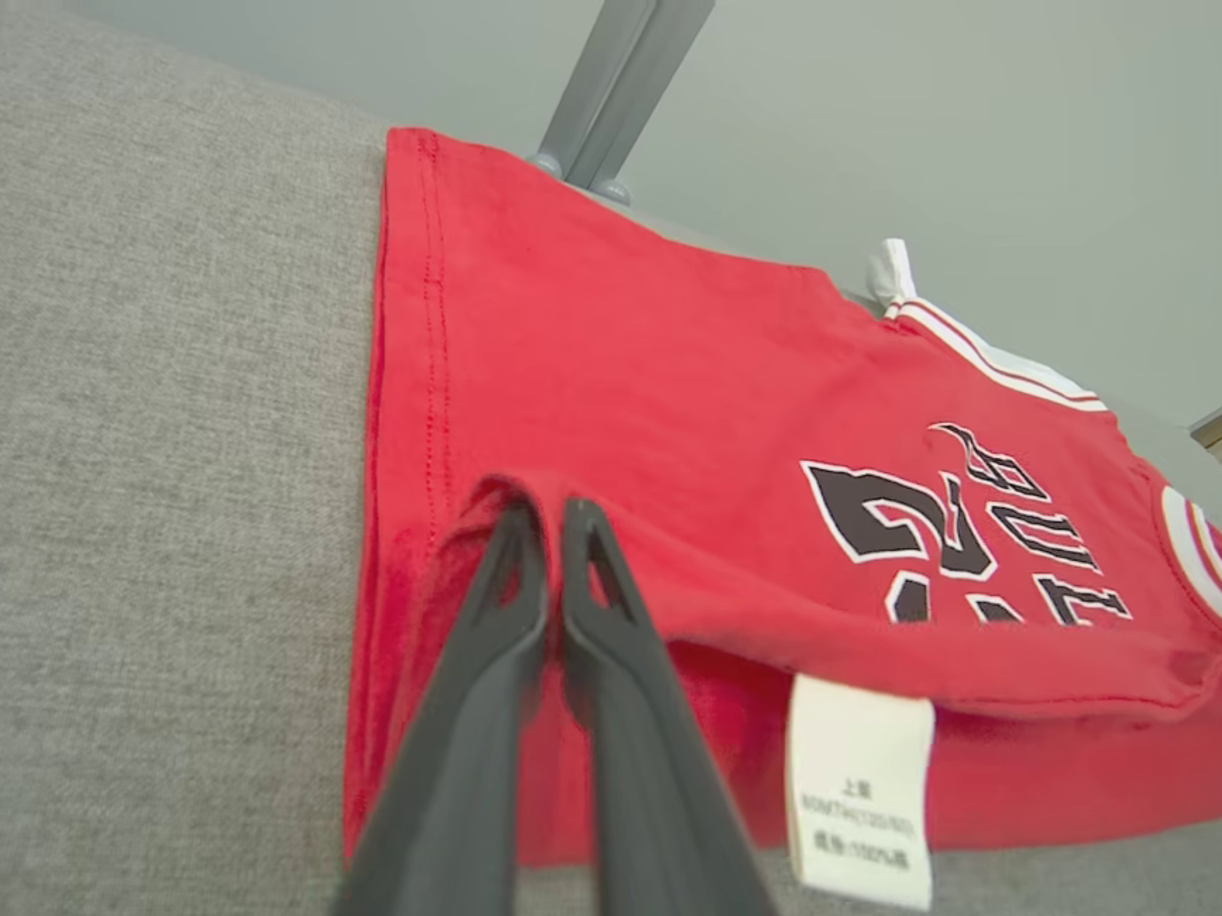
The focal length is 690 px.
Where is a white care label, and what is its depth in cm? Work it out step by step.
Location: (857, 789)
Edges: (858, 899), (860, 689)
Span in pixels = √((860 - 858)² + (899 - 689)²) = 210 px
True span ≈ 3.3 cm
Distance from the camera = focal length × true span / span in pixels = 690 × 3.3 / 210 = 10.8 cm
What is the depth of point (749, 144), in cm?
58.2
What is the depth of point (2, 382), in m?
0.138
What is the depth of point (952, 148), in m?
0.594
